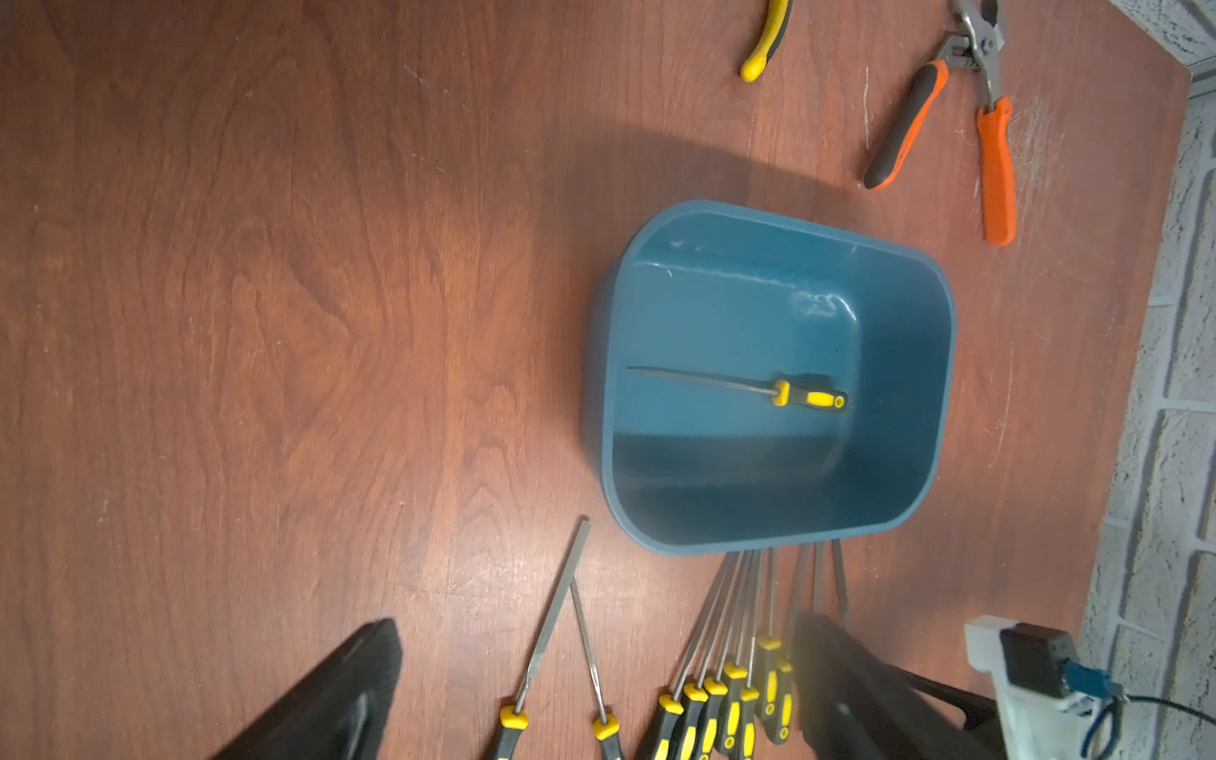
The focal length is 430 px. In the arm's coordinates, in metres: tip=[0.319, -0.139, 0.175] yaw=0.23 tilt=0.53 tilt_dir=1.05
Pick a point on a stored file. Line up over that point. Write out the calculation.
Stored file: pixel (779, 393)
Going straight down, the gripper lands at: (493, 460)
Gap right in the picture ≈ 0.197 m
Gap up in the picture ≈ 0.029 m
Picture right, in the arm's axes = (cos(yaw), sin(yaw)) = (cos(0.23), sin(0.23)) = (0.974, 0.228)
Picture up, in the arm's axes = (-sin(yaw), cos(yaw)) = (-0.228, 0.974)
Move = gap right · picture right + gap up · picture up = 0.197 · (0.974, 0.228) + 0.029 · (-0.228, 0.974) = (0.185, 0.073) m
Target = tip + move = (0.319, -0.139) + (0.185, 0.073) = (0.504, -0.066) m
Distance to move = √(0.185² + 0.073²) = 0.199 m
Lined up before the move (within 0.02 m)? 0.199 ≥ 0.02, so no
